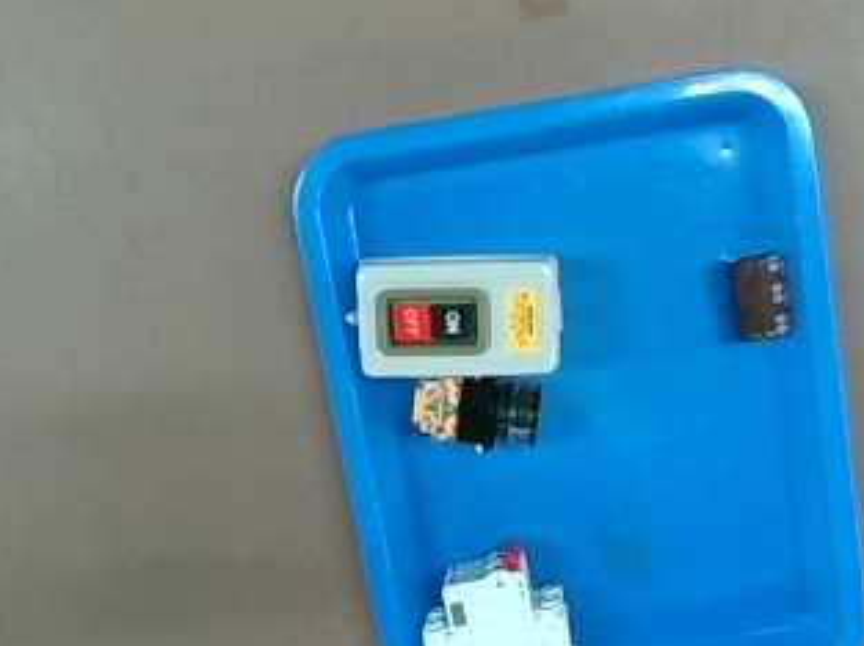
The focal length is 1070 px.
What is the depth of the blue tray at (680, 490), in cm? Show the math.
Physical span ≈ 26.3 cm
Opposite edges: (341, 446), (840, 368)
Span in the image = √((840 - 341)² + (446 - 368)²) = 505 px
Depth = focal length × physical span / span in the image = 1070 × 26.3 / 505 = 55.7 cm
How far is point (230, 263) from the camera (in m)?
0.57
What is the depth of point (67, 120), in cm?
56.0
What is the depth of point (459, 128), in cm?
53.8
